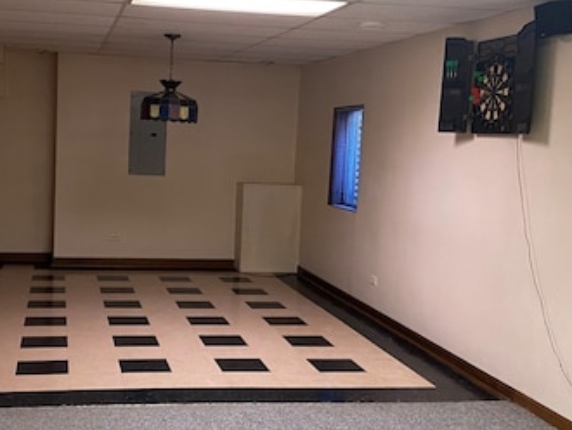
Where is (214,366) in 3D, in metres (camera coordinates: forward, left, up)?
(5.34, 0.47, -0.98)

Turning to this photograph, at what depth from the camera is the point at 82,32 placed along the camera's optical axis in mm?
6723

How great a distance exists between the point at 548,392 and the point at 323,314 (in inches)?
110

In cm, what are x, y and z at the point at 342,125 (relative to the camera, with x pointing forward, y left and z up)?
(836, -55, 88)

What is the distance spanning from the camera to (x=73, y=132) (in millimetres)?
8950

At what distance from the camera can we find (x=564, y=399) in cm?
454

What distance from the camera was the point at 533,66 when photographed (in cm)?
479

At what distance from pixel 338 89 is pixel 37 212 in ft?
12.0

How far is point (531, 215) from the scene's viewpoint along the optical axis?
489 centimetres

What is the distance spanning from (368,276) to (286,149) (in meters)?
2.80

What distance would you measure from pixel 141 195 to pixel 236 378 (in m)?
4.57

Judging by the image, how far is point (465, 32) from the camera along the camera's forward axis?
226 inches

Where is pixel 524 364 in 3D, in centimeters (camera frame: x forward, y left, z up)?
(491, -136, -86)

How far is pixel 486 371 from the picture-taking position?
5.31m

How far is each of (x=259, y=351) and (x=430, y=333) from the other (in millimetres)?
1254

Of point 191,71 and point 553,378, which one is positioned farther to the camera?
point 191,71

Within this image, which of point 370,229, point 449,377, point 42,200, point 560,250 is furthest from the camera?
point 42,200

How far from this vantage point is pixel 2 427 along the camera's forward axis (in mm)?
3994

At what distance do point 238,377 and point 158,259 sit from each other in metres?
4.42

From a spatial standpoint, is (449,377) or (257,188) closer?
(449,377)

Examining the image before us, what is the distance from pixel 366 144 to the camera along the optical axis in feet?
24.1

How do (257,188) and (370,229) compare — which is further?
(257,188)

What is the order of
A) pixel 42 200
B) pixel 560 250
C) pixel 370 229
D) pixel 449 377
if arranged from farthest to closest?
pixel 42 200, pixel 370 229, pixel 449 377, pixel 560 250
